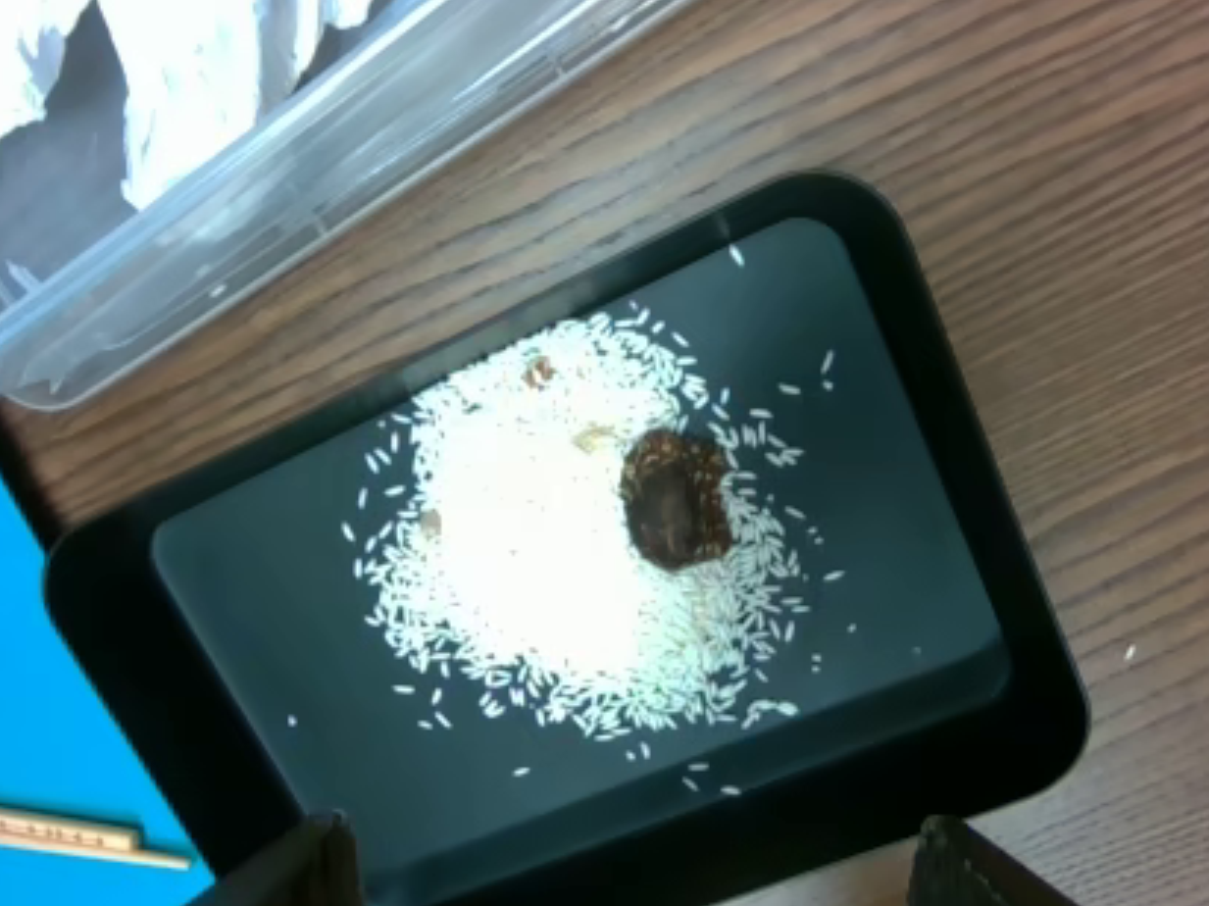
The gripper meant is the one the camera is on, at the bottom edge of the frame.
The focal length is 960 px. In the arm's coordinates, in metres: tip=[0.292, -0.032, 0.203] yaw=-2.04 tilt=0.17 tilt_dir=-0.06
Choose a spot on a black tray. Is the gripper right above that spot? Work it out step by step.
Black tray: pixel (516, 872)
Going straight down, the gripper lands at: (679, 448)
Error right in the picture ≈ -0.056 m
Error up in the picture ≈ -0.157 m
Picture right, in the arm's axes = (cos(yaw), sin(yaw)) = (cos(-2.04), sin(-2.04)) = (-0.452, -0.892)
Picture up, in the arm's axes = (-sin(yaw), cos(yaw)) = (0.892, -0.452)
Move = error right · picture right + error up · picture up = -0.056 · (-0.452, -0.892) + (-0.157) · (0.892, -0.452) = (-0.115, 0.121) m
Goal = tip + move = (0.292, -0.032) + (-0.115, 0.121) = (0.177, 0.089) m
Length of the move = √((-0.115)² + 0.121²) = 0.167 m
Lined up (within 0.02 m)? 0.167 ≥ 0.02, so no
